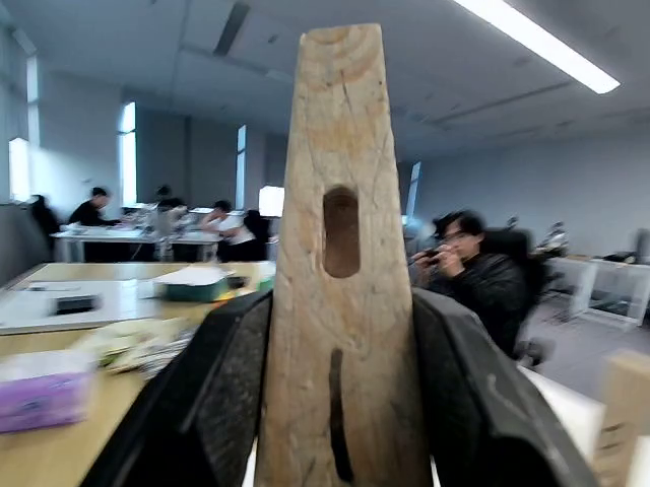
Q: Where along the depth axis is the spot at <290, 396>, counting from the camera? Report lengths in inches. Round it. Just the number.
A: 3
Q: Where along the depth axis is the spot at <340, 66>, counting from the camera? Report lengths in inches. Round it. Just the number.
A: 4
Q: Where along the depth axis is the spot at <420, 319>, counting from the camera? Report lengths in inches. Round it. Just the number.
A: 3
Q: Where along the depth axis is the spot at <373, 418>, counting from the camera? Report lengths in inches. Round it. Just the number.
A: 3
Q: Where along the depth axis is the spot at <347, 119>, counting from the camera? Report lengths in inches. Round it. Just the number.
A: 4
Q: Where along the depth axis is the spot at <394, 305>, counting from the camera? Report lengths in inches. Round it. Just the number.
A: 3
